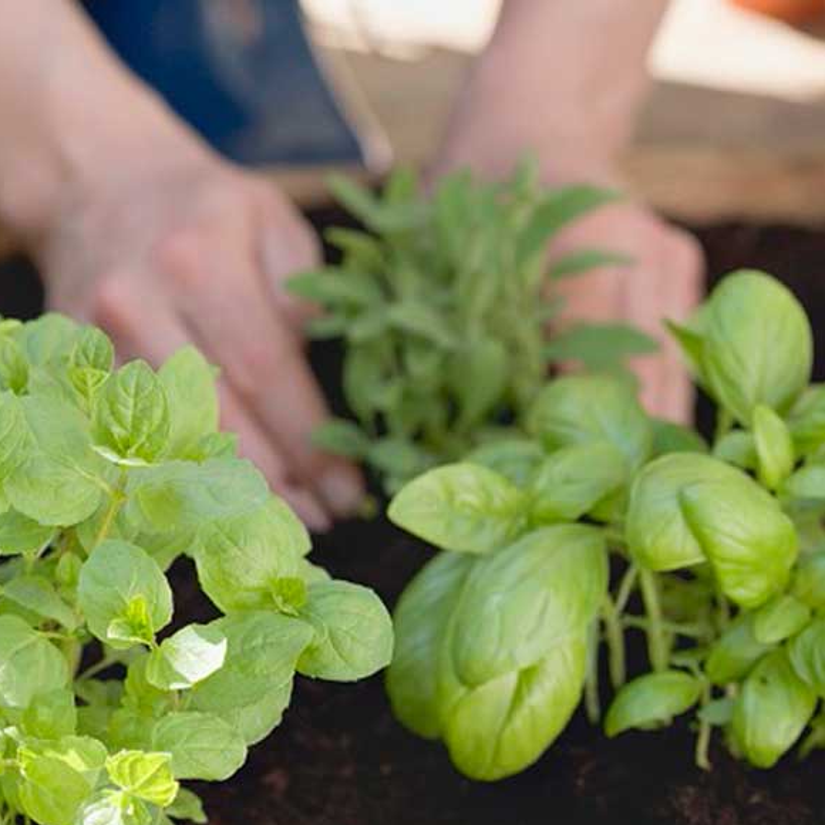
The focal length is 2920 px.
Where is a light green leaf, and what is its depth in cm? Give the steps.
Location: (460, 508)
Edges: (390, 504), (525, 511)
Span in the image = sqrt((525 - 390)**2 + (511 - 504)**2) = 135 px
Actual span ~ 4.4 cm
Depth = focal length * actual span / span in the image = 2920 * 4.4 / 135 = 95.2 cm
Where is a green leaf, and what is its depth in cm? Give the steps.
Location: (427, 642)
Edges: (411, 728), (443, 552)
Span in the image = sqrt((443 - 411)**2 + (728 - 552)**2) = 179 px
Actual span ~ 5.9 cm
Depth = focal length * actual span / span in the image = 2920 * 5.9 / 179 = 96.2 cm
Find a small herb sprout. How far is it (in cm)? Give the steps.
Location: (451, 312)
Edges: (337, 451), (571, 187)
Span in the image = sqrt((571 - 337)**2 + (451 - 187)**2) = 353 px
Actual span ~ 13.7 cm
Depth = focal length * actual span / span in the image = 2920 * 13.7 / 353 = 113.3 cm
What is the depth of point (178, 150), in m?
1.24
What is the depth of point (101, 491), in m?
0.84
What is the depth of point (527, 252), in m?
1.13
